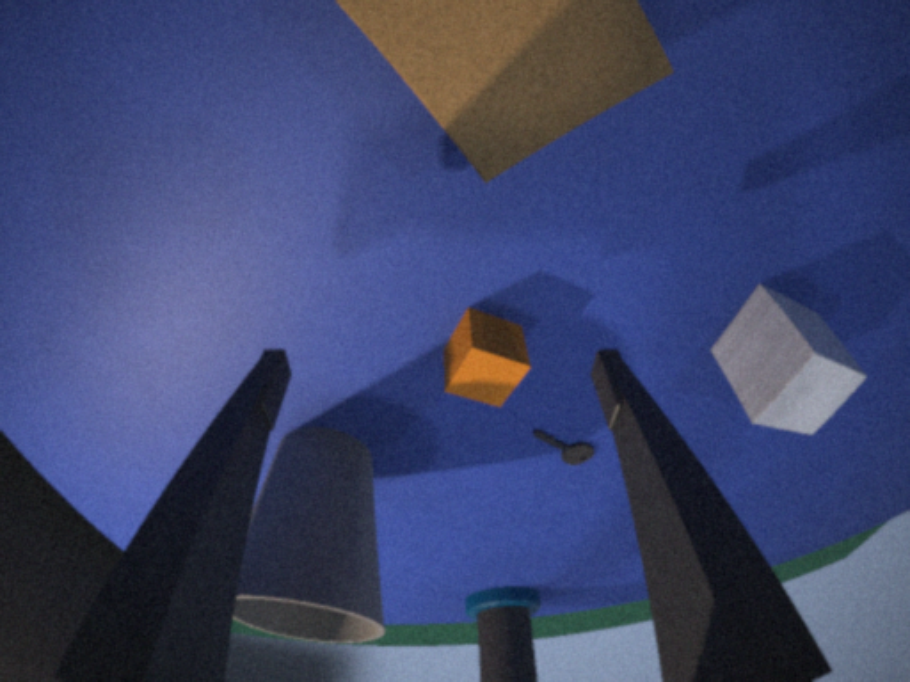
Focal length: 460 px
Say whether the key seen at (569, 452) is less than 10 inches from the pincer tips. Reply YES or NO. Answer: YES
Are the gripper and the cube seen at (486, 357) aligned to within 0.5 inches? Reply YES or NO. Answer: NO
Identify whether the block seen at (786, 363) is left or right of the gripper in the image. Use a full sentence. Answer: To line up with the block seen at (786, 363), the gripper must shift right.
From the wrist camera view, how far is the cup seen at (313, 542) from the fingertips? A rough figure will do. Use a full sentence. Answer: The cup seen at (313, 542) sits 5 inches from the gripper's fingertips.
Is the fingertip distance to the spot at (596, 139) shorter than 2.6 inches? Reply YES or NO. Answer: NO
